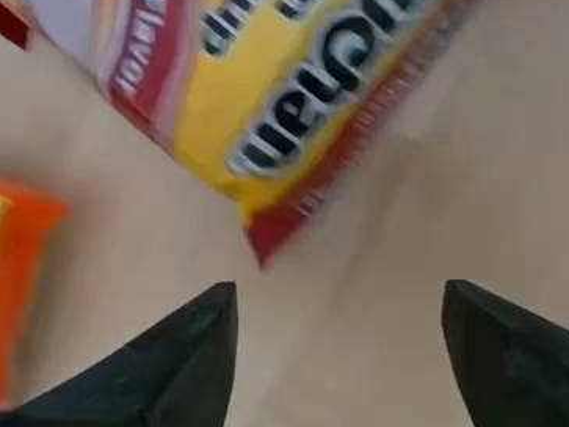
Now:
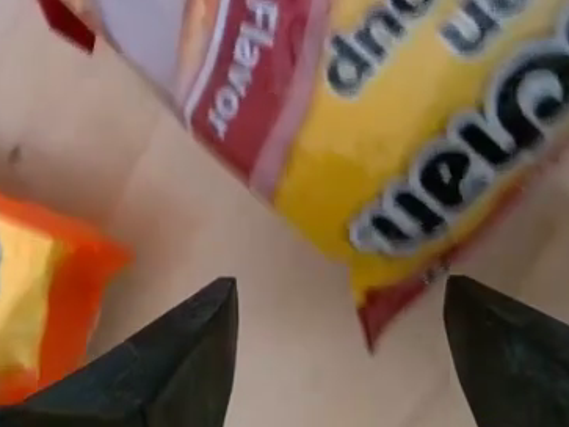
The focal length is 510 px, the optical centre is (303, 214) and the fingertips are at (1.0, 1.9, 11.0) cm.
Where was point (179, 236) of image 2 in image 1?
[107, 198]
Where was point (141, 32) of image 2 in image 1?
[64, 21]
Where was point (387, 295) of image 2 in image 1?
[270, 217]
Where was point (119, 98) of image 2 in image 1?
[52, 89]
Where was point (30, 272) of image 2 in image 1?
out of view
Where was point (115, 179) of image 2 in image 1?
[51, 157]
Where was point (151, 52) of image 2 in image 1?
[72, 36]
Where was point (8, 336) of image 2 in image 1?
out of view
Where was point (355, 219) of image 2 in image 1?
[229, 147]
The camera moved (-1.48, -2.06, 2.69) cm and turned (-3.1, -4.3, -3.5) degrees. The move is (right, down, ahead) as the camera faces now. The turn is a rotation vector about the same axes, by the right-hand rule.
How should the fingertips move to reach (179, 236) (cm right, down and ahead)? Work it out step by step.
Same point in image 1: (107, 198)
Lens distortion: small
With the camera's turn undone = (107, 198) rotated by (3.1, 4.3, 3.5) degrees = (151, 161)
Parallax in y = 161 - 236 = -75 px
Pixels from centre = 161 - 214 = -53 px
Depth = (focal length * move down - pixels from centre * move ahead) / parallax = (510 * (-2.06) - (-53) * 2.69) / (-75) = (-1050.6 - (-142.57)) / (-75) = -908.03 / (-75) = 12.1 cm
Right of the camera = (x - centre x) * depth / focal length = (179 - 303) * 12.1 / 510 = -2.9 cm
Down from the camera = (y - centre y) * depth / focal length = (236 - 214) * 12.1 / 510 = 0.5 cm
Offset = (right, down, depth) - fingertips = (-2.9, 0.5, 12.1) - (1.0, 1.9, 11.0) = (-3.9, -1.4, 1.1) cm
Would closing now pinch that exact spot? no
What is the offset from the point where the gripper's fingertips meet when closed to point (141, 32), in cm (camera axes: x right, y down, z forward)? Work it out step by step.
Same point in image 1: (64, 21)
Lens distortion: small
With the camera's turn undone = (64, 21) rotated by (3.1, 4.3, 3.5) degrees = (117, -18)
Parallax in y = -18 - 32 = -50 px
Pixels from centre = -18 - 214 = -232 px
Depth = (focal length * move down - pixels from centre * move ahead) / parallax = (510 * (-2.06) - (-232) * 2.69) / (-50) = (-1050.6 - (-624.08)) / (-50) = -426.52 / (-50) = 8.5 cm
Right of the camera = (x - centre x) * depth / focal length = (141 - 303) * 8.5 / 510 = -2.7 cm
Down from the camera = (y - centre y) * depth / focal length = (32 - 214) * 8.5 / 510 = -3.0 cm
Offset = (right, down, depth) - fingertips = (-2.7, -3.0, 8.5) - (1.0, 1.9, 11.0) = (-3.7, -4.9, -2.5) cm
Would closing now pinch that exact spot? no
